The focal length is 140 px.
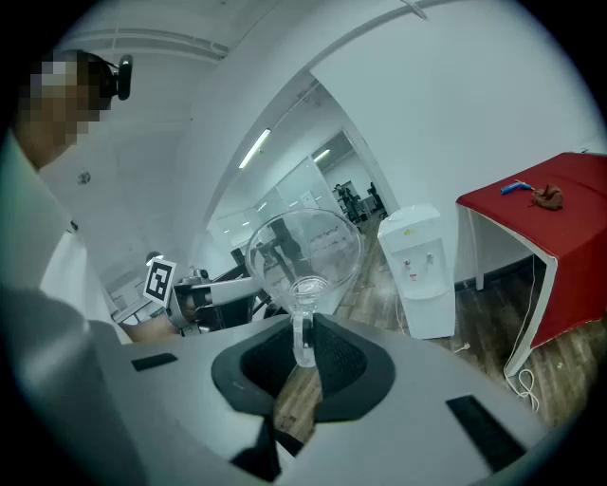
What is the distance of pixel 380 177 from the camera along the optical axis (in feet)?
7.509

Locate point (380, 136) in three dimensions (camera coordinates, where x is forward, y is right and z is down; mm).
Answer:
(741, 482, -693)

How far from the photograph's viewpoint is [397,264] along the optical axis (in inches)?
24.75

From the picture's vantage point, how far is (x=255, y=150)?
2.572 metres

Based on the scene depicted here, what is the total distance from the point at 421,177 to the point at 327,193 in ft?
7.790

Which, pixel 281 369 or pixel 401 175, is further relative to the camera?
pixel 401 175

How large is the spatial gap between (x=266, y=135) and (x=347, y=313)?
10.232ft

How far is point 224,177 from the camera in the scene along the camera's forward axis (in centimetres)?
169.1

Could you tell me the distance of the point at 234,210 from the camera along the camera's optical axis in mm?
3726

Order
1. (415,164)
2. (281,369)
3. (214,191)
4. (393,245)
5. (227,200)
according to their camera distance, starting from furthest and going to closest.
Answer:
(227,200)
(214,191)
(415,164)
(393,245)
(281,369)

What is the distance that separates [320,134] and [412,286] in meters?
3.116

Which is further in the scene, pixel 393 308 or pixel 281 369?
pixel 393 308

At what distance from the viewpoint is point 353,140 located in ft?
7.506

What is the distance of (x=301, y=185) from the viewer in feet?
10.501

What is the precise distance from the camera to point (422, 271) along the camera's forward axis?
0.575 metres

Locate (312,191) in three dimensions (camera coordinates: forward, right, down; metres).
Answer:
(3.127, 0.151, -1.181)

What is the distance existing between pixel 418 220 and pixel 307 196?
9.647 ft

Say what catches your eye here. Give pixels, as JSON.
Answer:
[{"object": "clear cup", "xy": [305, 250]}]
